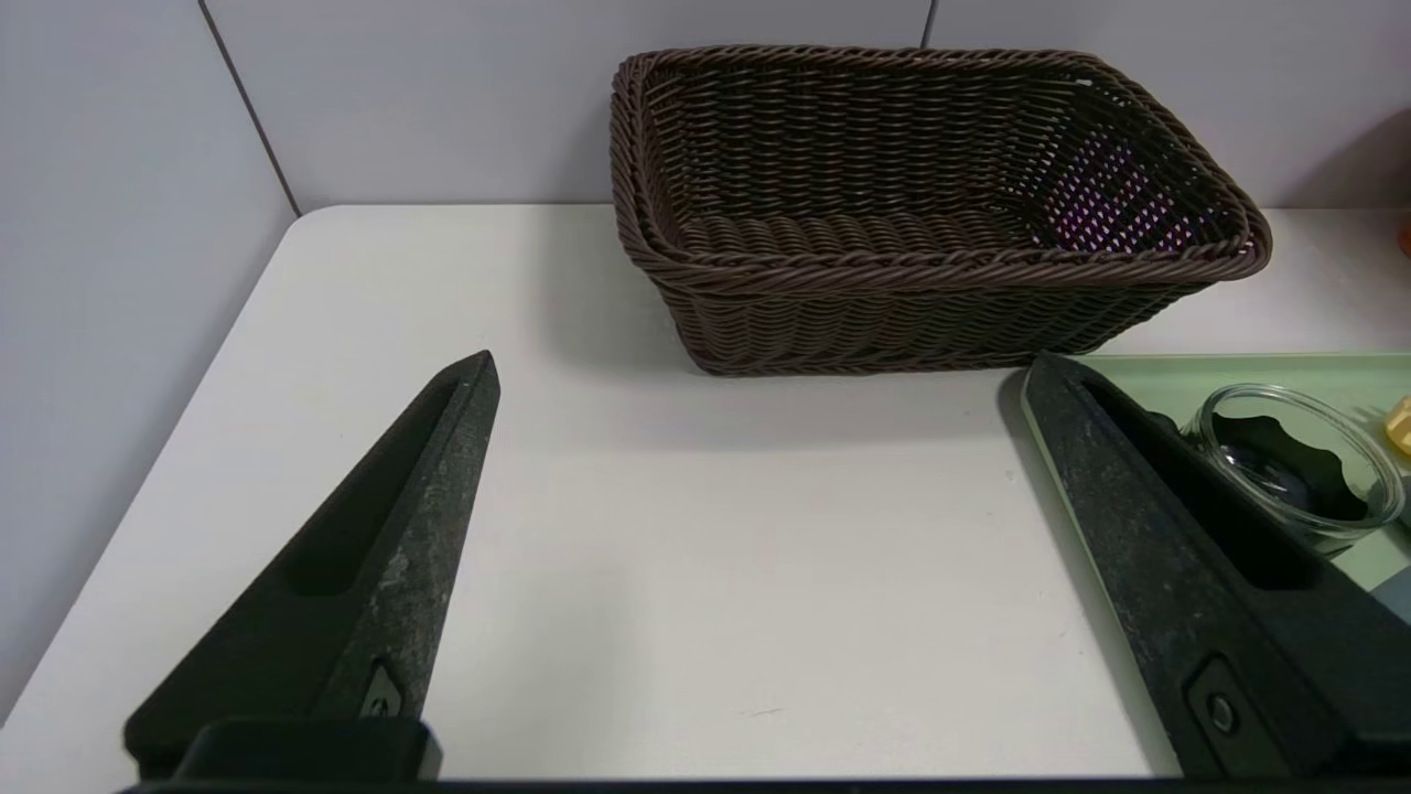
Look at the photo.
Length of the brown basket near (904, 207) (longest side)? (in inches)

12 inches

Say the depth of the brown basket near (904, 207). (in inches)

19 inches

